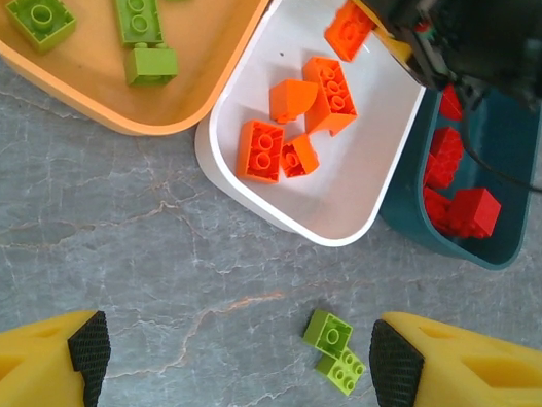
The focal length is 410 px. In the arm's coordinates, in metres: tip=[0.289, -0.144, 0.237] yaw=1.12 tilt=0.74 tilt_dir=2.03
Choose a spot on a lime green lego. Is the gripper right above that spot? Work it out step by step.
Lime green lego: pixel (37, 14)
Where the gripper would land: (91, 261)
Offset right in the picture ≈ -0.042 m
Offset up in the picture ≈ 0.169 m
Picture right, in the arm's axes = (cos(yaw), sin(yaw)) = (cos(1.12), sin(1.12)) = (0.436, 0.900)
Picture up, in the arm's axes = (-sin(yaw), cos(yaw)) = (-0.900, 0.436)
Move = offset right × picture right + offset up × picture up = -0.042 × (0.436, 0.900) + 0.169 × (-0.900, 0.436) = (-0.170, 0.036) m
Goal = tip + move = (0.289, -0.144) + (-0.170, 0.036) = (0.119, -0.108) m
Distance to move = √((-0.170)² + 0.036²) = 0.174 m
Lined up (within 0.02 m)? 0.174 ≥ 0.02, so no
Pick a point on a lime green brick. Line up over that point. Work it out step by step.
Lime green brick: pixel (149, 66)
Where the gripper would land: (91, 261)
Offset right in the picture ≈ 0.032 m
Offset up in the picture ≈ 0.139 m
Picture right, in the arm's axes = (cos(yaw), sin(yaw)) = (cos(1.12), sin(1.12)) = (0.436, 0.900)
Picture up, in the arm's axes = (-sin(yaw), cos(yaw)) = (-0.900, 0.436)
Move = offset right × picture right + offset up × picture up = 0.032 × (0.436, 0.900) + 0.139 × (-0.900, 0.436) = (-0.111, 0.089) m
Goal = tip + move = (0.289, -0.144) + (-0.111, 0.089) = (0.178, -0.055) m
Distance to move = √((-0.111)² + 0.089²) = 0.142 m
Lined up already (within 0.02 m)? 0.142 ≥ 0.02, so no
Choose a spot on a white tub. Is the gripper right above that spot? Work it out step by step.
White tub: pixel (329, 206)
Where the gripper would land: (91, 261)
Offset right in the picture ≈ 0.205 m
Offset up in the picture ≈ 0.040 m
Picture right, in the arm's axes = (cos(yaw), sin(yaw)) = (cos(1.12), sin(1.12)) = (0.436, 0.900)
Picture up, in the arm's axes = (-sin(yaw), cos(yaw)) = (-0.900, 0.436)
Move = offset right × picture right + offset up × picture up = 0.205 × (0.436, 0.900) + 0.040 × (-0.900, 0.436) = (0.053, 0.202) m
Goal = tip + move = (0.289, -0.144) + (0.053, 0.202) = (0.342, 0.058) m
Distance to move = √(0.053² + 0.202²) = 0.209 m
Lined up (within 0.02 m)? 0.209 ≥ 0.02, so no
